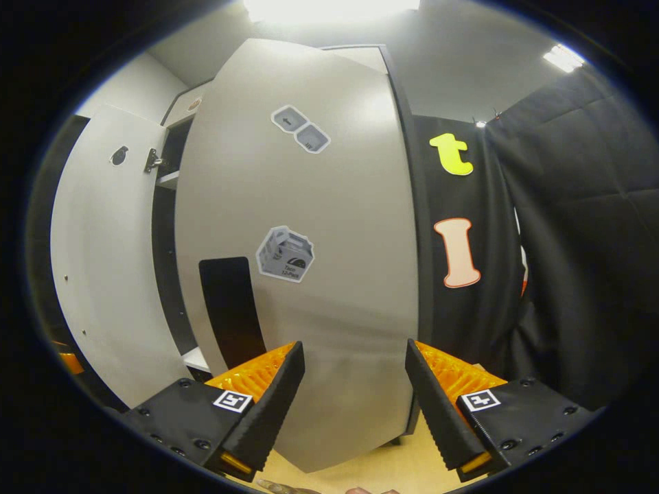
Query: Tell me how far into the scene point 371,194 sits, measured from the camera. [centimetres] No need to be exact. Digits only.
Result: 24
Query: Tell me how far into the scene point 529,262 sits, measured from the camera. [centimetres] No need to be exact. Digits only.
Result: 63
Query: Tell me how far into the scene point 407,303 sits, measured from the camera. [centimetres] No need to be exact. Digits only.
Result: 24
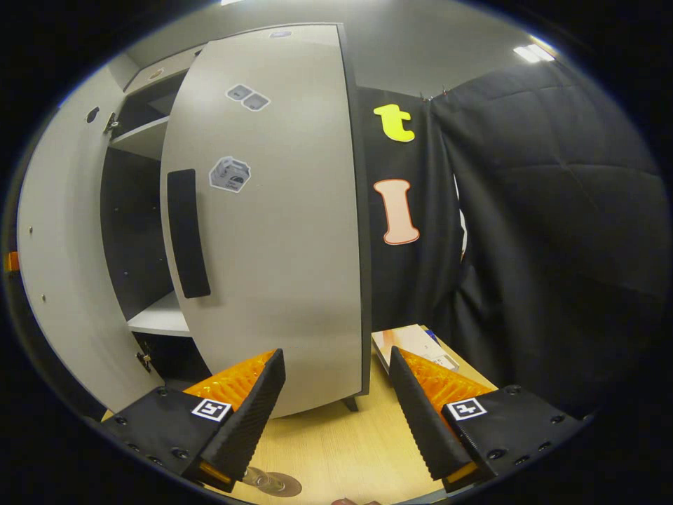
Query: Tell me how far into the scene point 378,297 sits, measured from the camera. [centimetres] No need to be exact. Digits only.
Result: 91
Query: Tell me how far into the scene point 448,325 sits, measured from the camera. [centimetres] No need to be exact. Digits only.
Result: 98
Query: Tell me how far into the scene point 296,273 sits, measured from the camera. [centimetres] No need to be exact. Digits only.
Result: 27
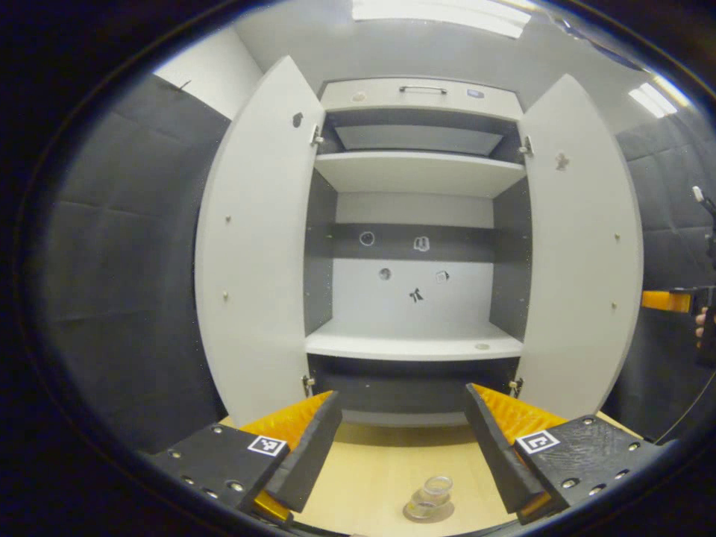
Query: Tell me how far into the scene point 415,333 sits, measured from the camera. [centimetres] No need to be exact. Digits only.
Result: 58
Query: Tell me how far into the scene point 206,299 sits, measured from the camera. [centimetres] No need to be exact. Digits only.
Result: 22
Query: Tell me how far into the scene point 209,382 sits, measured from the camera. [centimetres] No need to be exact. Digits only.
Result: 77
